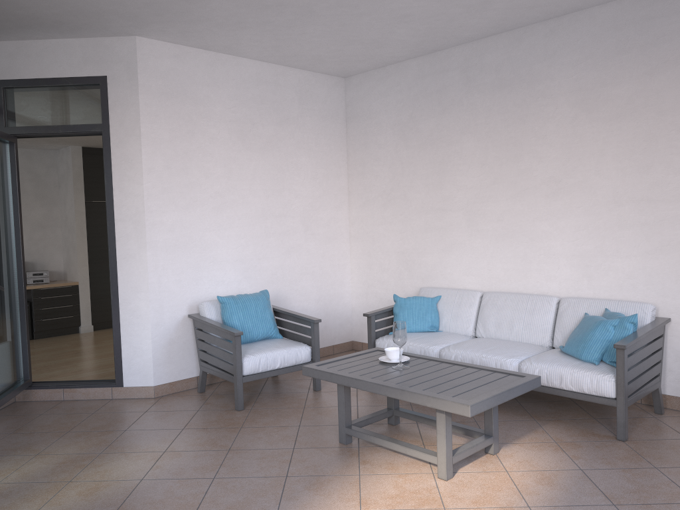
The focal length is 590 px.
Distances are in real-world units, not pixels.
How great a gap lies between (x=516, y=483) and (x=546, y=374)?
103cm

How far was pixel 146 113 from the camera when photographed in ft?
15.5

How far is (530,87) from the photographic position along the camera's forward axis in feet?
15.5

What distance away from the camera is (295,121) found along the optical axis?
5768 millimetres

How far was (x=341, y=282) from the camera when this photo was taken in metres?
6.24

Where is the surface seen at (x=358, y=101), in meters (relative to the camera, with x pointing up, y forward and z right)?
(1.59, 6.09, 0.20)

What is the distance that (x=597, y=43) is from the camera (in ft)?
14.2

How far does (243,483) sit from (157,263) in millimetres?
2233

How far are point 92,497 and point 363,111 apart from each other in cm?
433

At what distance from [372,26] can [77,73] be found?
2.36 meters

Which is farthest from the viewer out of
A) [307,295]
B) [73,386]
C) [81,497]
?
[307,295]

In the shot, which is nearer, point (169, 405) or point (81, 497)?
point (81, 497)

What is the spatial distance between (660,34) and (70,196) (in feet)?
25.0

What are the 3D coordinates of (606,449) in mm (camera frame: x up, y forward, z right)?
(-1140, 3456, 1565)

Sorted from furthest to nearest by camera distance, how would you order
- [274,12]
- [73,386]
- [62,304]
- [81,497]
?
[62,304] → [73,386] → [274,12] → [81,497]

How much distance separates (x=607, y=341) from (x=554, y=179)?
4.61ft

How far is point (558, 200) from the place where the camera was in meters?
4.61

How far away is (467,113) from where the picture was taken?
5.16m

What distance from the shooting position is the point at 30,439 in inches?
155

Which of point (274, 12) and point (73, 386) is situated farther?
point (73, 386)

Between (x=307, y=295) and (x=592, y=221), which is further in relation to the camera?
(x=307, y=295)

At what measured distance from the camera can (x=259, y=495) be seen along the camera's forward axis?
3.01 m

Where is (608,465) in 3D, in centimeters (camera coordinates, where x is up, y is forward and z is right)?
(-116, 323, 147)
